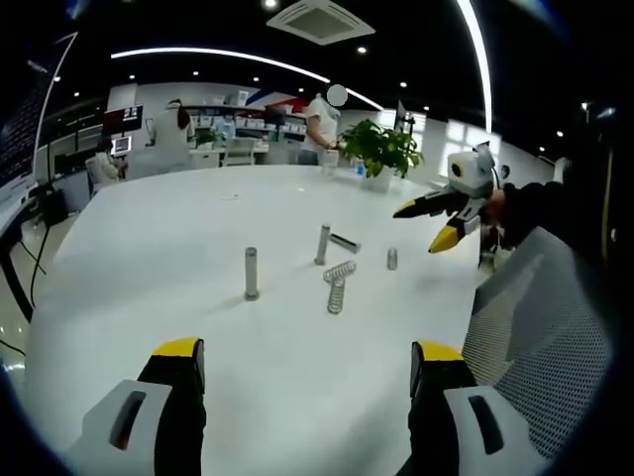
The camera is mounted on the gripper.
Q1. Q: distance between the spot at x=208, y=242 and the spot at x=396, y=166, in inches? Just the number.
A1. 33

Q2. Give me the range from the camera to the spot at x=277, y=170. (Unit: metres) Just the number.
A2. 1.07

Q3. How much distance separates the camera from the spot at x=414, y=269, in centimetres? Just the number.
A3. 32

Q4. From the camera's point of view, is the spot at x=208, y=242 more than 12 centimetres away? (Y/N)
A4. Y

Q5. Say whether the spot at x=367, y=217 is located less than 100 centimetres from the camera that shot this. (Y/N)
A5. Y

